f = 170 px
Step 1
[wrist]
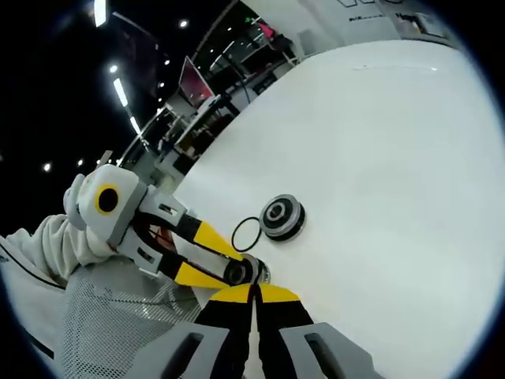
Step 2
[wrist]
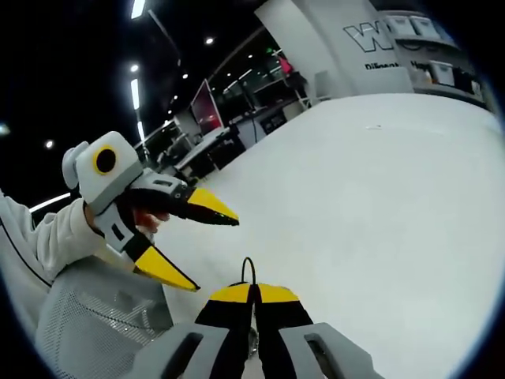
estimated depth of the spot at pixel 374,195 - 18.4 cm
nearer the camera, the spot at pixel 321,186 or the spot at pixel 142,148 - the spot at pixel 321,186
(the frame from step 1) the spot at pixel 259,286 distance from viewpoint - 9.6 cm
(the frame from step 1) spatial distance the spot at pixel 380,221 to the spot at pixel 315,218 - 5.9 cm
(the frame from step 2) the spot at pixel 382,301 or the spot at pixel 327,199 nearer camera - the spot at pixel 382,301
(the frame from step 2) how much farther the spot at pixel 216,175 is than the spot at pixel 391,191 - 40.8 cm
